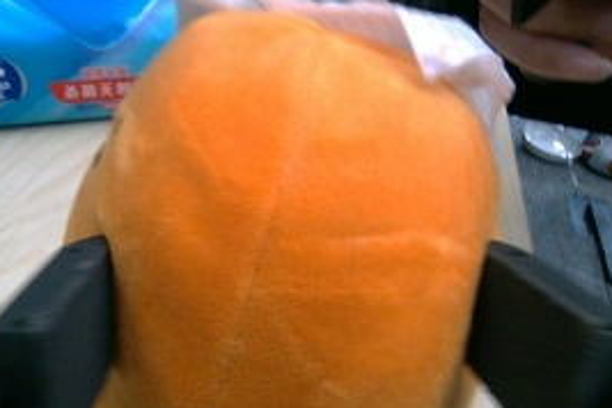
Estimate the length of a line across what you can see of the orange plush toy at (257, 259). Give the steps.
Physical size: about 6.3 cm
Opposite edges: (113, 259), (482, 259)
Size in the image = 482 - 113 = 369 px
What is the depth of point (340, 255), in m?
0.07
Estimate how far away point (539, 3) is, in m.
0.15
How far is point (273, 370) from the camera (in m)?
0.07
